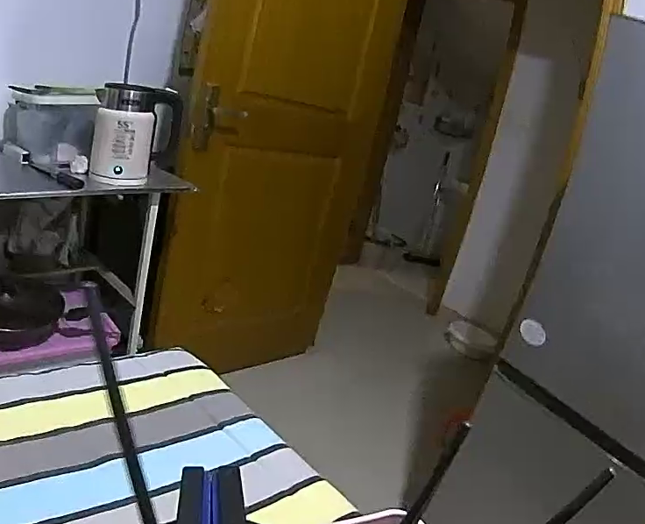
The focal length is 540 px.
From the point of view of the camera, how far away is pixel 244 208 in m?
1.645

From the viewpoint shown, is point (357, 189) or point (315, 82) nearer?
point (315, 82)

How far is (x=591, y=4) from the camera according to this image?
2342mm

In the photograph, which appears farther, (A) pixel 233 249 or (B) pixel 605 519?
(A) pixel 233 249

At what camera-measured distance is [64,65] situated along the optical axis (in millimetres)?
1384

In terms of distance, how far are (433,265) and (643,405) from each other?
121.63 inches

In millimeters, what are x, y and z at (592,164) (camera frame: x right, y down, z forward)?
(533, -203, 949)

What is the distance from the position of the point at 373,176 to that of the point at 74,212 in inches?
91.59

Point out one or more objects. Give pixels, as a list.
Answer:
- thin black chopstick [117,405]

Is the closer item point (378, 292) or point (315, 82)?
point (315, 82)

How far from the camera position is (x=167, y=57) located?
64.44 inches

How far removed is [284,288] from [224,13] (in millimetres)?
1005

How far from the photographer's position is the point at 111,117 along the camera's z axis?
113.7 cm

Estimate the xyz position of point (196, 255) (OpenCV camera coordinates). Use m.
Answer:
(-0.371, -0.022, 1.571)

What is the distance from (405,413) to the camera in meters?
2.013

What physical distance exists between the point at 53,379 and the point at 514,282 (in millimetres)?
2697

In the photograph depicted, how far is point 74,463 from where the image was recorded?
397 mm

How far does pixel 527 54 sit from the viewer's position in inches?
103.65
